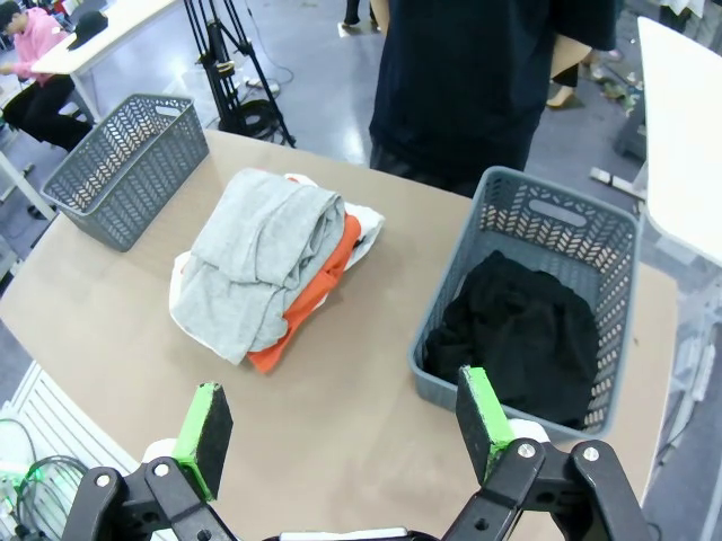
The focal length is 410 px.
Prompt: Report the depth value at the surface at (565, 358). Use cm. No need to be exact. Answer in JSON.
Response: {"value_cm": 43}

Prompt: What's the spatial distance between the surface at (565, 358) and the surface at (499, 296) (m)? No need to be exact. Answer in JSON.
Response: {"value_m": 0.11}

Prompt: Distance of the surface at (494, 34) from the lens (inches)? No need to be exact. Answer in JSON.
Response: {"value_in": 21}

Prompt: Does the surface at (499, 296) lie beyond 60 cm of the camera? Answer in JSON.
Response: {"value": false}

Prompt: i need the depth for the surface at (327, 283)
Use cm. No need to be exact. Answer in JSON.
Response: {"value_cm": 51}

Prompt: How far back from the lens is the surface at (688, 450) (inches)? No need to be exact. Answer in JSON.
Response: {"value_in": 44}

